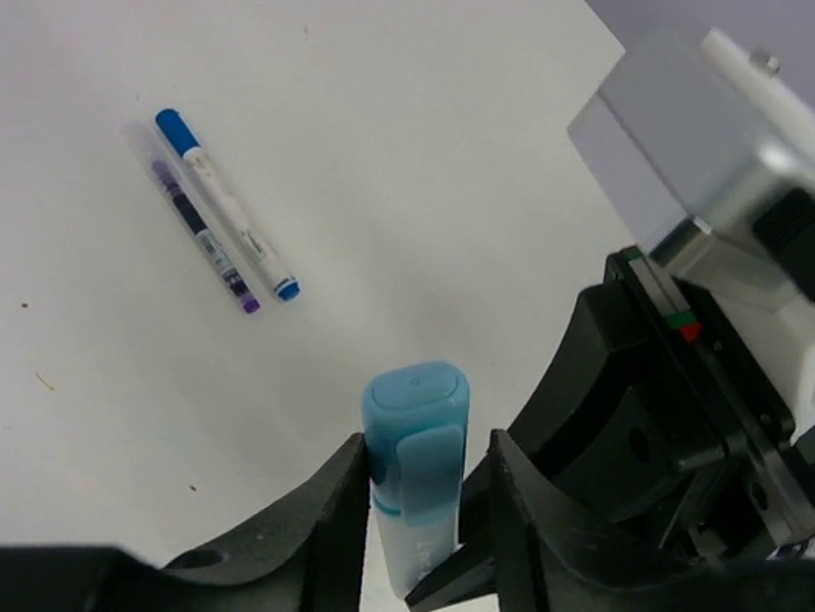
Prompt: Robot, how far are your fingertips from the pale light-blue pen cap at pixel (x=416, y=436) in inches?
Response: 0.9 in

